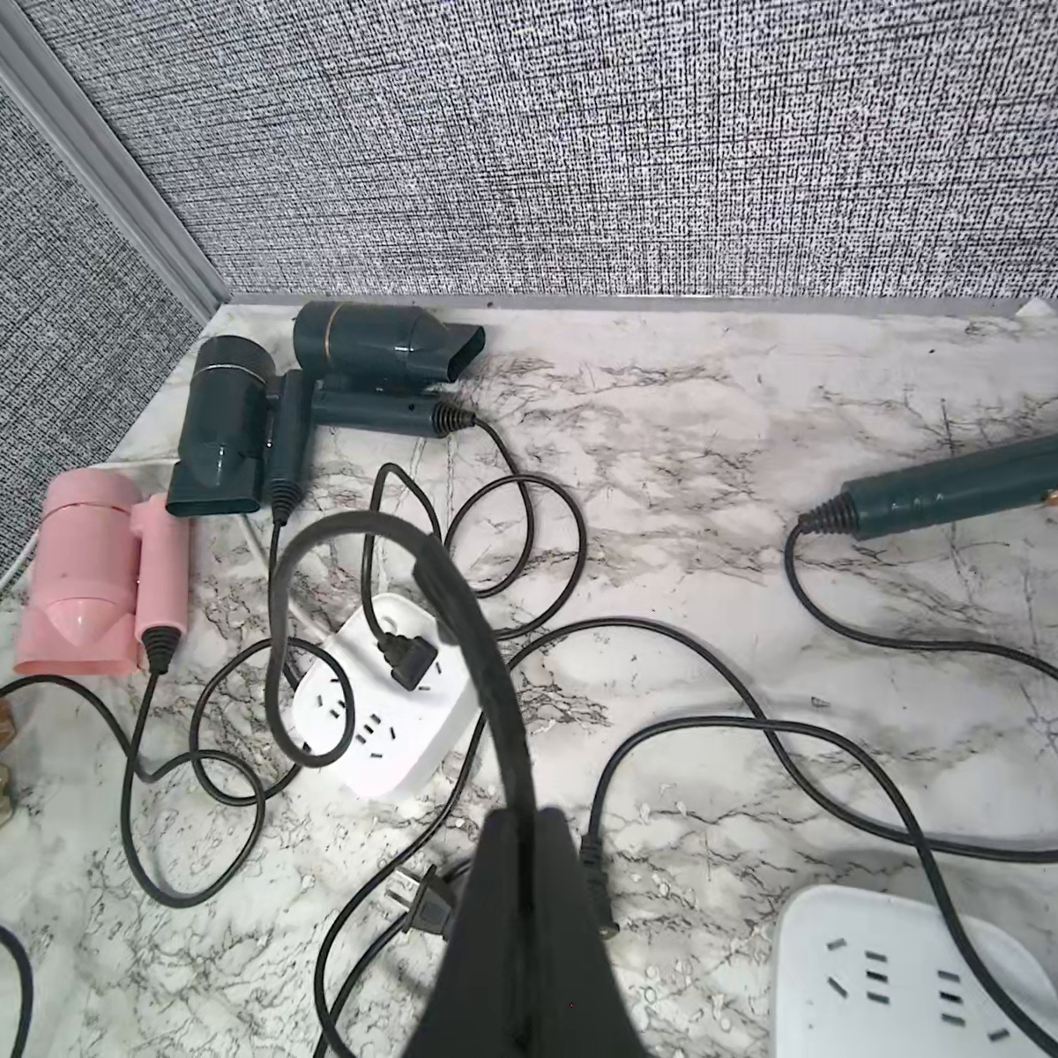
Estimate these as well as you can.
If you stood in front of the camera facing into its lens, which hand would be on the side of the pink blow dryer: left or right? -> right
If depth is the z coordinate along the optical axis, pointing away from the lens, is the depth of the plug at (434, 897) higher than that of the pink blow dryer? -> no
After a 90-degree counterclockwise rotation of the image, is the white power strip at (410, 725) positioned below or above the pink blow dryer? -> above
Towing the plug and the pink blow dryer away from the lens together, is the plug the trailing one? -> yes
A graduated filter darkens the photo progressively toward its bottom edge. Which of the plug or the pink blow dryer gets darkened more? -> the plug
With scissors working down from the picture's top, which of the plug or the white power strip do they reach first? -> the white power strip
